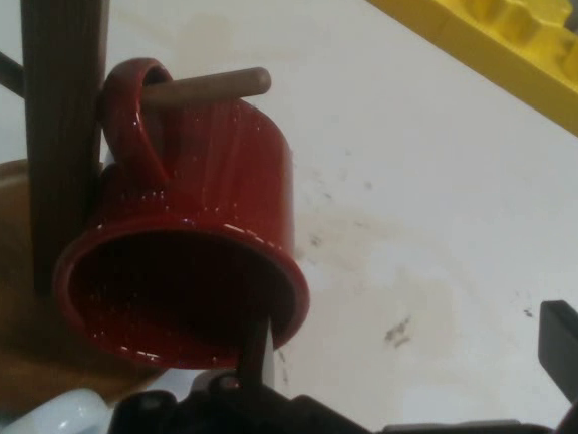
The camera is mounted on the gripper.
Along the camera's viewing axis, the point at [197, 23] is 504 millimeters out.
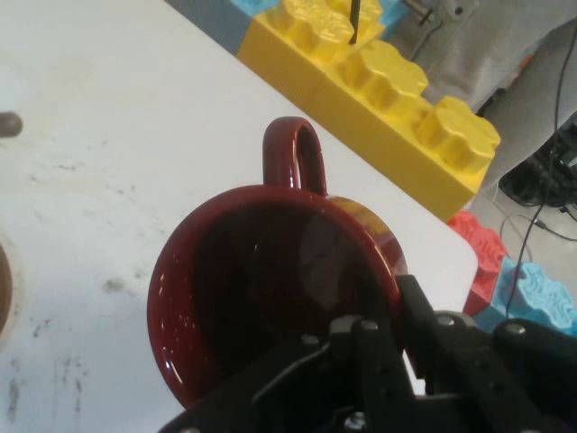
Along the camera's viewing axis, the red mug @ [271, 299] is 241 millimeters out.
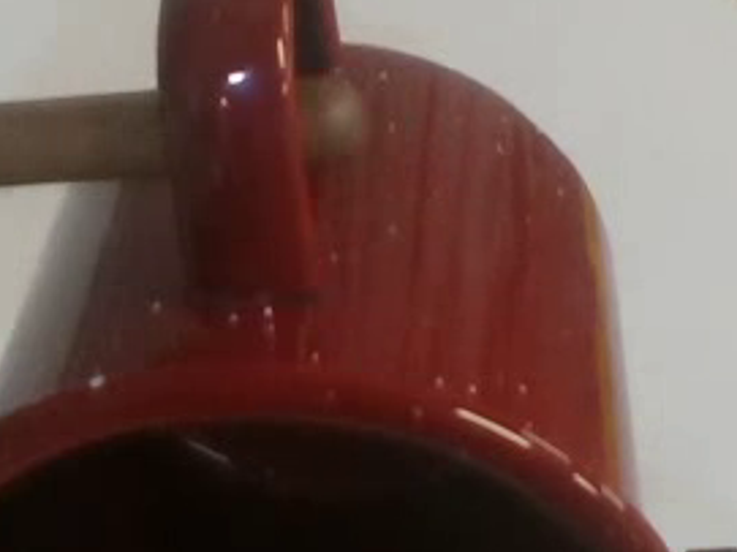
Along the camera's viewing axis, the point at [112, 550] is 218 millimeters out.
